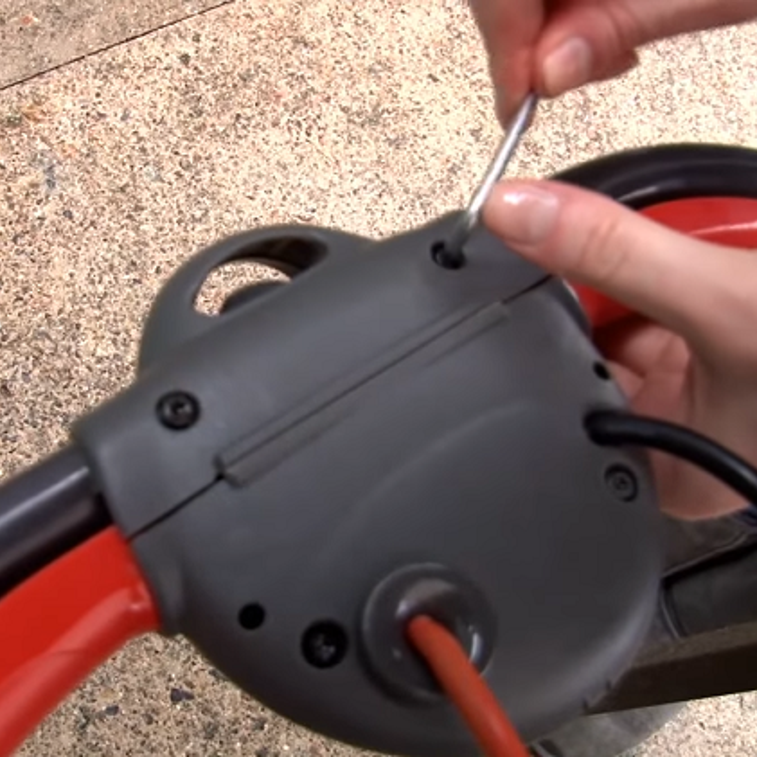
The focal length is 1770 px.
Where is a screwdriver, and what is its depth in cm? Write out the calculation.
Position in the image: (486, 186)
Edge pixels: (445, 265), (536, 94)
Span in the image = √((536 − 445)² + (265 − 94)²) = 194 px
True span ≈ 5.2 cm
Depth = focal length × true span ÷ span in the image = 1770 × 5.2 ÷ 194 = 47.4 cm
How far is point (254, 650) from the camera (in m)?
0.441
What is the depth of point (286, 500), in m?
0.442
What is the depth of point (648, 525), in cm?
46.8
